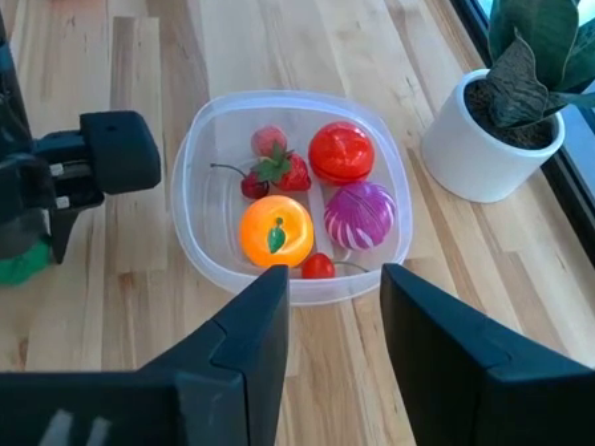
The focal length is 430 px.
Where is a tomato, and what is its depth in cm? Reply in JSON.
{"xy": [340, 154], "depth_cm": 33.6}
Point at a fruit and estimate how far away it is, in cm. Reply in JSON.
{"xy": [275, 226], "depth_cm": 29.4}
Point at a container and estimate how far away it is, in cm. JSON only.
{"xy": [207, 201], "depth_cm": 35.2}
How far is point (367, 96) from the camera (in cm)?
44.2
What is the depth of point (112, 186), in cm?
22.0
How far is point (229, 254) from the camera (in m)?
0.332
